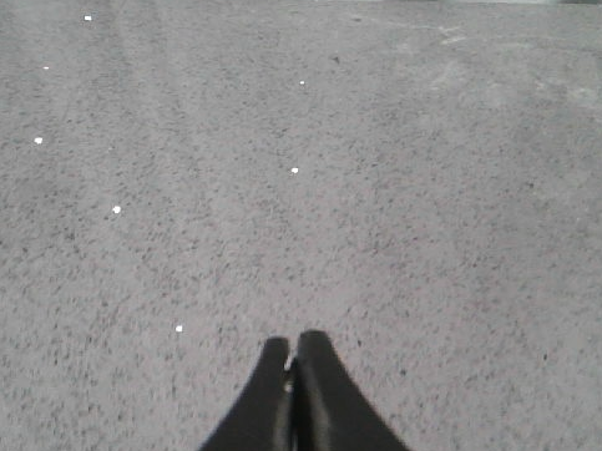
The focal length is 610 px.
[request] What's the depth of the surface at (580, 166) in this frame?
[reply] 16.9 inches
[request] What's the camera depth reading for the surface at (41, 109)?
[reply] 19.3 inches
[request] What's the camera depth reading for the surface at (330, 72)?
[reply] 20.7 inches
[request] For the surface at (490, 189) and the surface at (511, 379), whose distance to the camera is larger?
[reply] the surface at (490, 189)
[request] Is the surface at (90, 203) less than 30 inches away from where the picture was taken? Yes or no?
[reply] yes
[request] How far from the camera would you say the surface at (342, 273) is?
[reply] 14.2 inches
